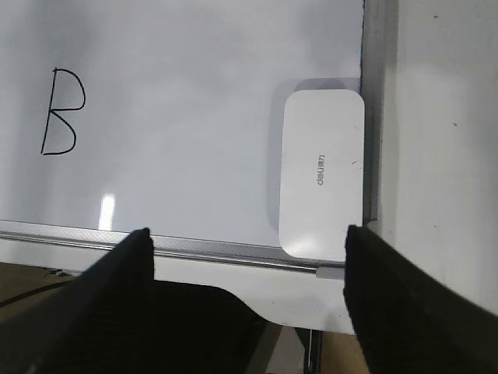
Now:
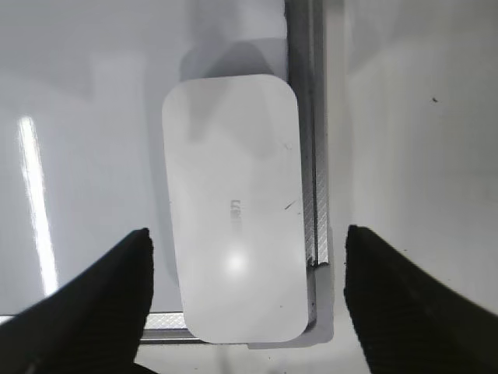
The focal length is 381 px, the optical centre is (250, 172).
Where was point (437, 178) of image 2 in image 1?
[457, 173]
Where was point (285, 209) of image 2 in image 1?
[351, 164]
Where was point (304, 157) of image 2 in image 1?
[365, 148]
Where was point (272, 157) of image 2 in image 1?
[346, 133]
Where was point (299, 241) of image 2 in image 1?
[359, 186]
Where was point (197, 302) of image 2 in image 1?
[289, 222]
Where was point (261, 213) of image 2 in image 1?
[336, 165]
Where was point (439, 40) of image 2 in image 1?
[456, 86]
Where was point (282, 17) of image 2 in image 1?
[358, 66]
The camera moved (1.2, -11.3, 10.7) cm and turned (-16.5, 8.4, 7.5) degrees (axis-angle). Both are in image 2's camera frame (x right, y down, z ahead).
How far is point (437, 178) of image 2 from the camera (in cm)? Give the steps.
Same point in image 1: (457, 173)
Lens distortion: small
With the camera's turn undone = (457, 173) rotated by (16.5, -8.4, -7.5) degrees = (389, 40)
Parallax in y = 40 - 178 = -138 px
Pixels from centre = 40 - 172 = -132 px
Depth = (focal length * move down - pixels from centre * move ahead) / parallax = (381 * (-11.3) - (-132) * 10.7) / (-138) = (-4305.3 - (-1412.4)) / (-138) = -2892.9 / (-138) = 21.0 cm
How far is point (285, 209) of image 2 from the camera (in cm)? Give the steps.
Same point in image 1: (351, 164)
Lens distortion: small
With the camera's turn undone = (351, 164) rotated by (16.5, -8.4, -7.5) degrees = (287, 42)
Parallax in y = 42 - 209 = -167 px
Pixels from centre = 42 - 172 = -130 px
Depth = (focal length * move down - pixels from centre * move ahead) / parallax = (381 * (-11.3) - (-130) * 10.7) / (-167) = (-4305.3 - (-1391)) / (-167) = -2914.3 / (-167) = 17.5 cm
